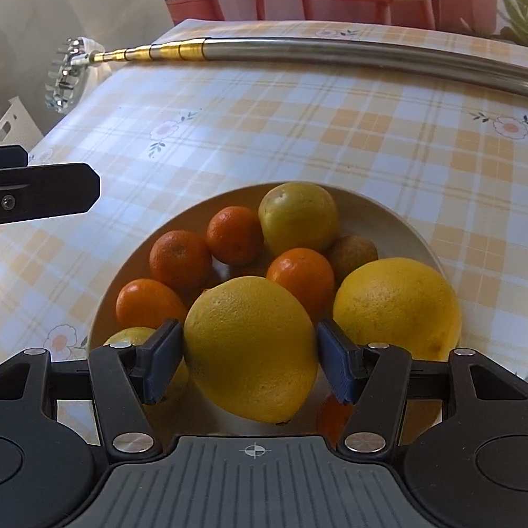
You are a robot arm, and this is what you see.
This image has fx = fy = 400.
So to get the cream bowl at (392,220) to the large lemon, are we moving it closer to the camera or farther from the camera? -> closer
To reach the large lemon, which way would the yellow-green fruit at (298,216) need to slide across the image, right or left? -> right
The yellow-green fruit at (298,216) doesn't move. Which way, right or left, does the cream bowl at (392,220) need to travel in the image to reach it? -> left
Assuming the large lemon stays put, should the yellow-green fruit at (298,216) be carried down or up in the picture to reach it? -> down
